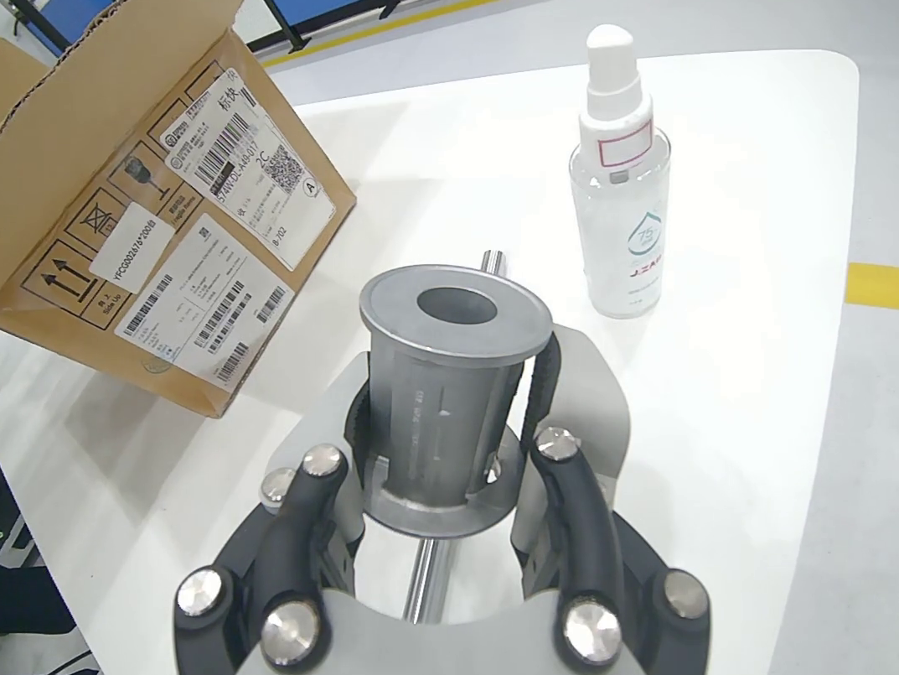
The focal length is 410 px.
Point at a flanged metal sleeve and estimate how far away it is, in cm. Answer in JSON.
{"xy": [448, 390], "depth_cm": 9.1}
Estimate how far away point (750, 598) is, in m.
0.149
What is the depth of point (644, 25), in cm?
135.8
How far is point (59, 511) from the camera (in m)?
0.343
